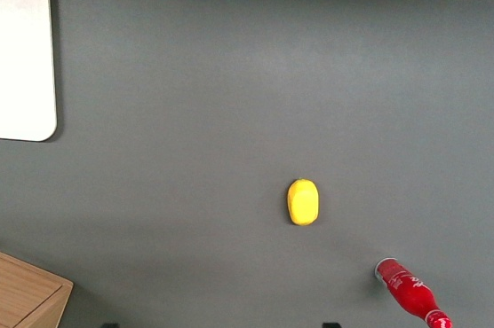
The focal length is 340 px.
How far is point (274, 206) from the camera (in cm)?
61.1
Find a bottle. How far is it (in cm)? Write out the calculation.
Position in the image: (407, 287)
Endpoints: (403, 307), (425, 285)
Span in pixels = sqrt((425 - 403)^2 + (307 - 285)^2) = 31 px
True span ≈ 4.8 cm
Depth = focal length * true span / span in pixels = 340 * 4.8 / 31 = 52.6 cm
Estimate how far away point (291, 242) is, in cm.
62.8
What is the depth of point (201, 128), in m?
0.576
